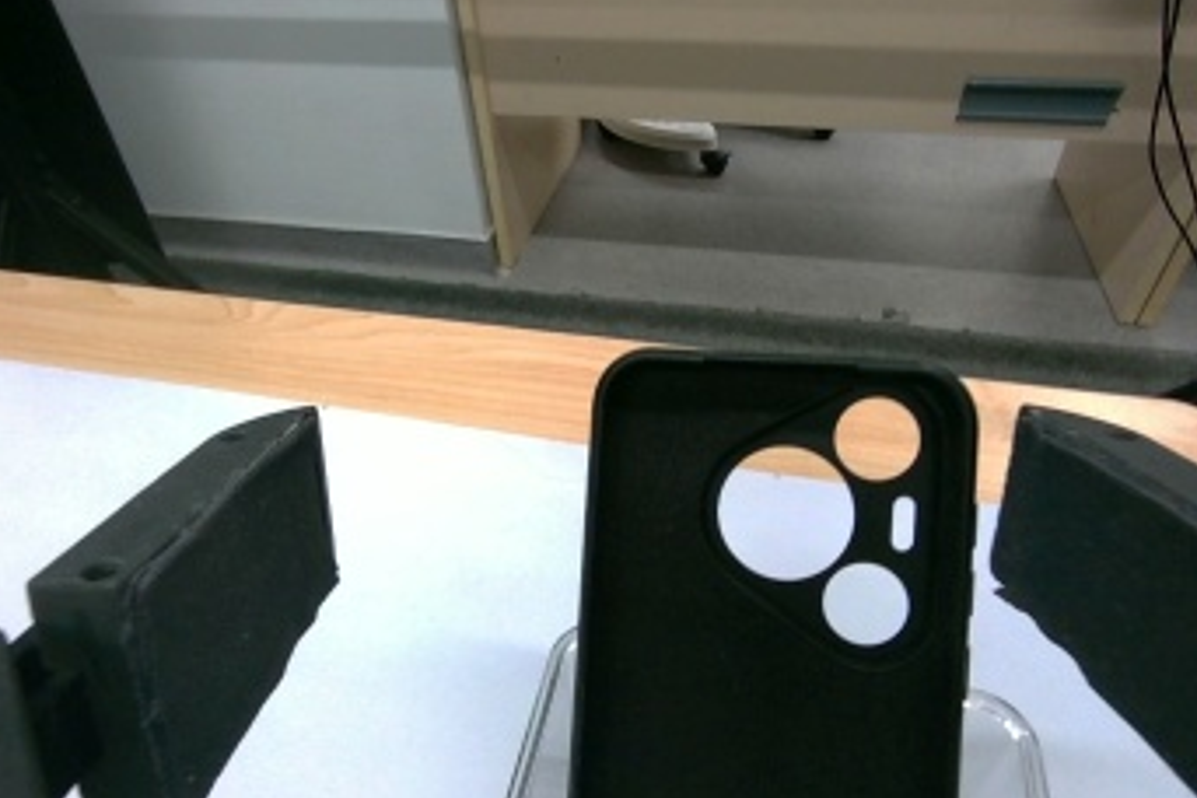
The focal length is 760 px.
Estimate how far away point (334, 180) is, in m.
1.517
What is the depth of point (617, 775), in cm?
16.4
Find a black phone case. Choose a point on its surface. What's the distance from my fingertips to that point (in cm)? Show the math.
Where the fingertips would meet: pixel (657, 449), depth ≈ 11.2 cm
Black phone case: pixel (743, 715), depth ≈ 16.0 cm
Ahead = object depth − fingertip depth = 16.0 − 11.2 = 4.8 cm
Right of the fingertips ≈ 2.2 cm
Down from the fingertips ≈ 6.0 cm
Distance = √(ahead² + right² + down²) = √(4.8² + 2.2² + 6.0²) = 8.0 cm
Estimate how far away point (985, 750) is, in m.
0.161
